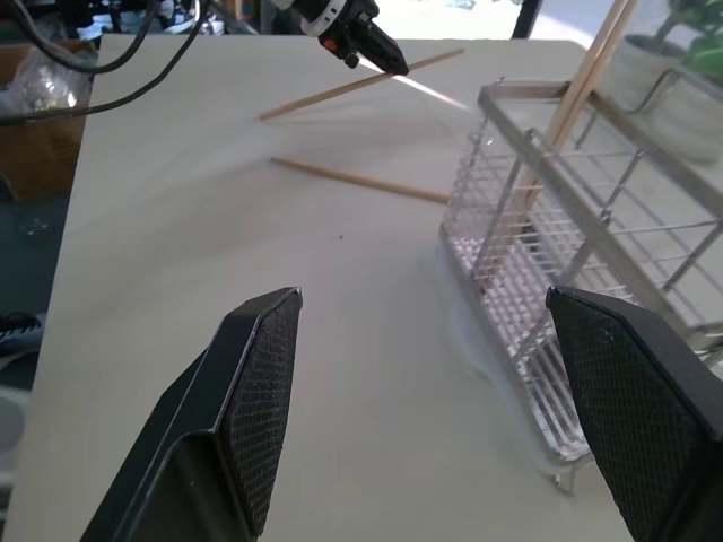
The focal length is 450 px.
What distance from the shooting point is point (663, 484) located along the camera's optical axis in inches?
2.44

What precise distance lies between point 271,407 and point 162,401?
0.020 m

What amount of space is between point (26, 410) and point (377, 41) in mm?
401

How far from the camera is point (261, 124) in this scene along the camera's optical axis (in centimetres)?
49.0

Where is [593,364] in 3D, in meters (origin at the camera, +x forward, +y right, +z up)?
(0.081, 0.043, -0.017)

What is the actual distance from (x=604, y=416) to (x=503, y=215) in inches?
8.81

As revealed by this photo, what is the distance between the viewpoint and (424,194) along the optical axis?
0.434 meters

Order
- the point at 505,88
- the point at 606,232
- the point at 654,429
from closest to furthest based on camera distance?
1. the point at 654,429
2. the point at 606,232
3. the point at 505,88

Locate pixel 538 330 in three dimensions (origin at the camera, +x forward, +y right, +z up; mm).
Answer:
(252, 103, -34)

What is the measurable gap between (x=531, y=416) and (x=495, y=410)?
0.077 ft

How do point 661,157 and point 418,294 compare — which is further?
point 418,294

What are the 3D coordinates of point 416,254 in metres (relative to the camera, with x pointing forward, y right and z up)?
(0.377, 0.051, 0.014)

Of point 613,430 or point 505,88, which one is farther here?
point 505,88

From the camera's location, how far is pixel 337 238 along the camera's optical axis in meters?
0.378

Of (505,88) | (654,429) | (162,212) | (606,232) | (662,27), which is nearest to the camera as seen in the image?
(654,429)

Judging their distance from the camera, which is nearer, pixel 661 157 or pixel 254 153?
pixel 661 157

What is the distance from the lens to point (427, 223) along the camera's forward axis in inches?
16.01

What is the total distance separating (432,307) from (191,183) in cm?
24.5

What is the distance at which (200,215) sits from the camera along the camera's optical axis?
0.380 m

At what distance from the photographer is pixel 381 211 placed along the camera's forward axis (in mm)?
411

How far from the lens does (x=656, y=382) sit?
0.063m

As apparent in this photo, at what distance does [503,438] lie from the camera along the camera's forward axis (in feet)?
0.892
